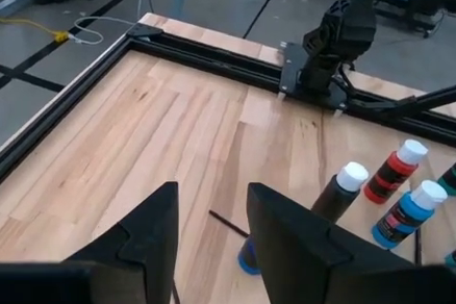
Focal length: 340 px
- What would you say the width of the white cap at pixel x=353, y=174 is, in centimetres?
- 2.7 cm
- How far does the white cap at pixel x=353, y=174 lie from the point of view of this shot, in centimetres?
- 36.8 cm
